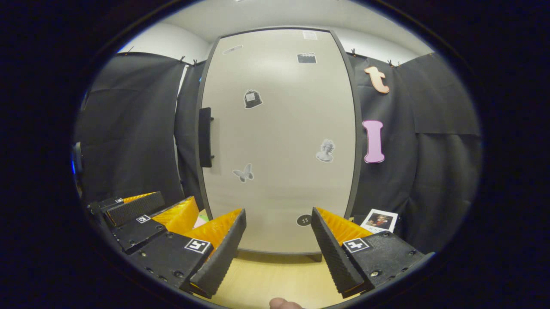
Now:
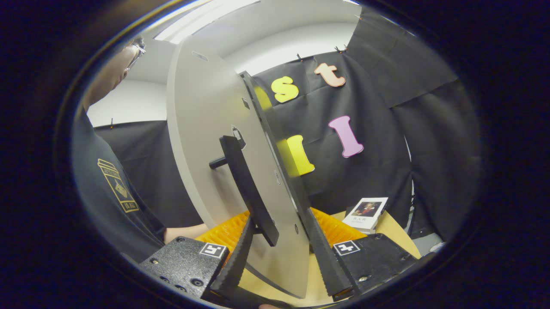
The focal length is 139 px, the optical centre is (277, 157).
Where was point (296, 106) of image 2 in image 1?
hidden
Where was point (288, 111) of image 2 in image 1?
hidden
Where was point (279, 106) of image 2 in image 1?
hidden
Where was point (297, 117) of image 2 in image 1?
hidden
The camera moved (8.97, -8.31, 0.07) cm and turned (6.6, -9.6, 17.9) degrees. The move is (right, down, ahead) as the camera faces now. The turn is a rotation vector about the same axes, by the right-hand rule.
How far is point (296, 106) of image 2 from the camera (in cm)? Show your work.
Same point in image 1: hidden, so can't triangulate
Depth by eye ≈ 81.7 cm
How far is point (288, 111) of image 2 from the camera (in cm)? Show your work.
Same point in image 1: hidden, so can't triangulate
Depth by eye ≈ 83.5 cm
